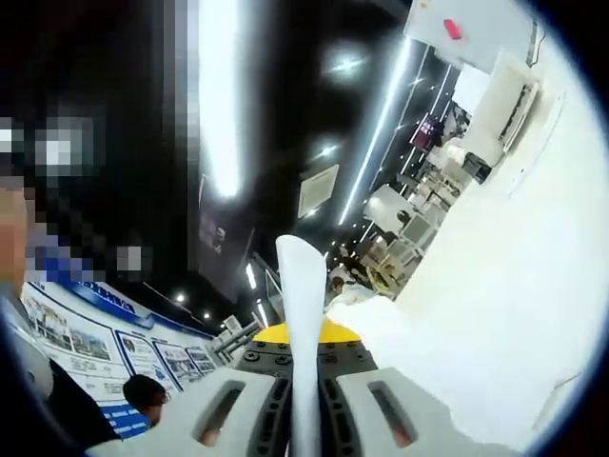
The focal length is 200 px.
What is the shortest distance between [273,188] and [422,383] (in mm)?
2952

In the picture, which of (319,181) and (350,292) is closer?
(350,292)

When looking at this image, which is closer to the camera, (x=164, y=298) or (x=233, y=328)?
(x=164, y=298)

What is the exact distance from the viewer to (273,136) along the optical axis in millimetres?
2314

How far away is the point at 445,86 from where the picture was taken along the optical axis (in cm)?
346.2

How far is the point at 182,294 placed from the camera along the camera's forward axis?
304.3 cm

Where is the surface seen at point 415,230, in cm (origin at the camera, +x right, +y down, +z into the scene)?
(158.0, -0.6, 258.0)

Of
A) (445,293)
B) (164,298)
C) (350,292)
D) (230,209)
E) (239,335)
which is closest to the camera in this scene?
(445,293)

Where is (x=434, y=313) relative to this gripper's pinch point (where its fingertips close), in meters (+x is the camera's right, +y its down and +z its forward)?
(0.196, 0.077, 0.127)

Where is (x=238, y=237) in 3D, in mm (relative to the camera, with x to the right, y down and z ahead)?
(-267, 25, 768)

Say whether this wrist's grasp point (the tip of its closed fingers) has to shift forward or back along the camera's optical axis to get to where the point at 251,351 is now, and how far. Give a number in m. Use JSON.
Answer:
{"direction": "back", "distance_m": 0.054}

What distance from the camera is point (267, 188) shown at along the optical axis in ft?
9.300

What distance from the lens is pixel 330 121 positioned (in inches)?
106.07

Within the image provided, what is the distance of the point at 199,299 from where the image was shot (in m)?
3.429

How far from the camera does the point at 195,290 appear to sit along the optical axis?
3.213 meters

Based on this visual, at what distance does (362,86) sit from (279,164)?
1.888m

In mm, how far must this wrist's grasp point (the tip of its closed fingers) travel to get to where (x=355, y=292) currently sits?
2091

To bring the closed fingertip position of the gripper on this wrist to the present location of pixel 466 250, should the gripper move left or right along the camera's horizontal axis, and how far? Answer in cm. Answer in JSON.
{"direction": "right", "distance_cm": 31.2}

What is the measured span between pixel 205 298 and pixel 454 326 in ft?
13.830

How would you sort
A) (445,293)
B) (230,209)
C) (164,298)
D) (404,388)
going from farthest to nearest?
(164,298) > (230,209) > (445,293) > (404,388)

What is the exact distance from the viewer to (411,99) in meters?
3.530

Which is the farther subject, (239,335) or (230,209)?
(239,335)

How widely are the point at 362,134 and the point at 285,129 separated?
1693 millimetres

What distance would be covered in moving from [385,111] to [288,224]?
9.752ft

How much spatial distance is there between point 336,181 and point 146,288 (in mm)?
3960

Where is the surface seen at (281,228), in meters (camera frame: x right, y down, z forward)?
(-0.443, -0.060, 3.665)

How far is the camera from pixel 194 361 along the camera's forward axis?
8.071ft
